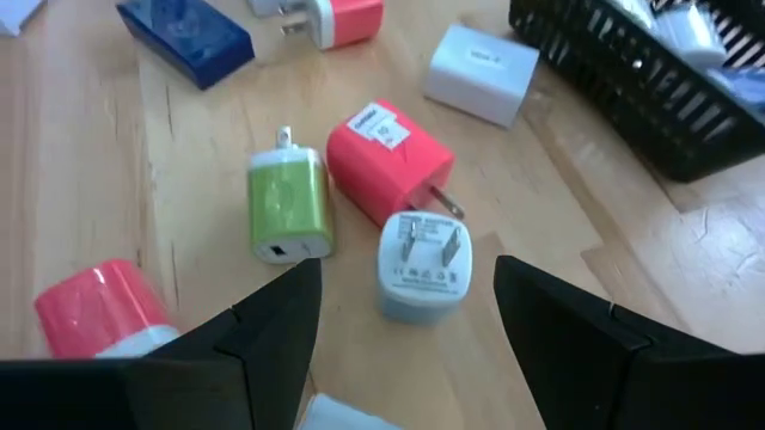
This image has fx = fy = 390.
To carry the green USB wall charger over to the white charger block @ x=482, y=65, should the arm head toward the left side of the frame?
no
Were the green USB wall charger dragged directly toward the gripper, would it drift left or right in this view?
right
